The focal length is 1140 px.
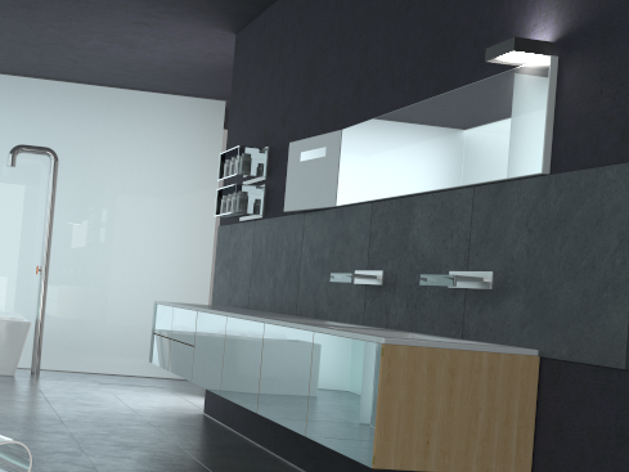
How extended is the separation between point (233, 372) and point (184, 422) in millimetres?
3216

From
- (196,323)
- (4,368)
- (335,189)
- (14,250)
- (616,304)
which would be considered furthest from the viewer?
(14,250)

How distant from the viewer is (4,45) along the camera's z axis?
12.7m

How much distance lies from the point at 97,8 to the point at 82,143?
427 cm

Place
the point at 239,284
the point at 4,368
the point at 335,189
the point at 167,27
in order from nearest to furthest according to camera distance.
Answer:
the point at 335,189
the point at 239,284
the point at 167,27
the point at 4,368

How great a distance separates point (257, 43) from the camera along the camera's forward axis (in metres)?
10.5

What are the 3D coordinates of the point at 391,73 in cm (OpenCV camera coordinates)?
(47, -101, 721)

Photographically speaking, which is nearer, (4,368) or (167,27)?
(167,27)

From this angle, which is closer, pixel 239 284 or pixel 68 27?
pixel 239 284

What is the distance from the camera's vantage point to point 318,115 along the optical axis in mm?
8562

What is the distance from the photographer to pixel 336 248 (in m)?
7.83

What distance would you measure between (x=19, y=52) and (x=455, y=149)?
8186 mm

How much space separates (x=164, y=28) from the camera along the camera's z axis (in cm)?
1135

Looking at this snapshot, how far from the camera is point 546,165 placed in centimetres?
523

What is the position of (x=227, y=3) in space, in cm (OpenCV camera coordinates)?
(-78, -208, 1018)

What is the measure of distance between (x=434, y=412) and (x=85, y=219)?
10358 millimetres

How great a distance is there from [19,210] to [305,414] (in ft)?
31.1

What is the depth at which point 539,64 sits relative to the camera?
5.35 meters

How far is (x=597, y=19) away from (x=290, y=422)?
253 centimetres

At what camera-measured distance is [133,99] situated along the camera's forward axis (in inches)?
587

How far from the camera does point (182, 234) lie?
594 inches

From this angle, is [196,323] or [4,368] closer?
[196,323]

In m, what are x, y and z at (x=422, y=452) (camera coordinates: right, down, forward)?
(0.46, 0.93, 4.96)
